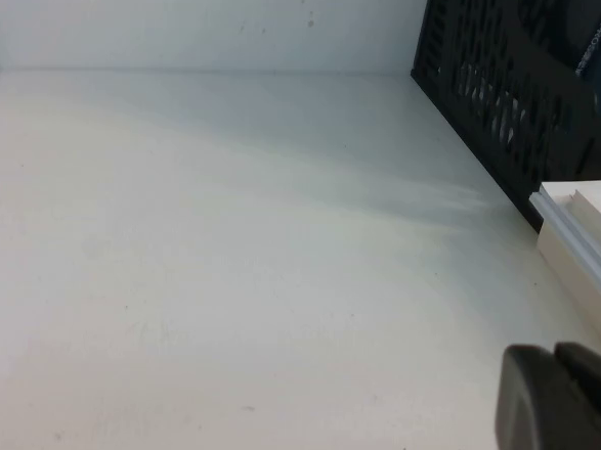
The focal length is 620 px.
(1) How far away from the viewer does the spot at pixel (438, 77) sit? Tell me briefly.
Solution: 55.1 centimetres, roughly.
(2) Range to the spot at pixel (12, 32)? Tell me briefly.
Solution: Approximately 51.5 centimetres.
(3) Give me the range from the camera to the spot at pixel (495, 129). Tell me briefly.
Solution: About 46.3 centimetres from the camera.
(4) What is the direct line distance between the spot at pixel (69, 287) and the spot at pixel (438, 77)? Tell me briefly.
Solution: 36.7 centimetres or so.
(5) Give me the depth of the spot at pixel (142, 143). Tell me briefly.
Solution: Somewhere near 46.1 centimetres.
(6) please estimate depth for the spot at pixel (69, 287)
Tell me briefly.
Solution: 33.5 centimetres.
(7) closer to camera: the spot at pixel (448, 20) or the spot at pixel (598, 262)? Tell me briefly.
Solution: the spot at pixel (598, 262)
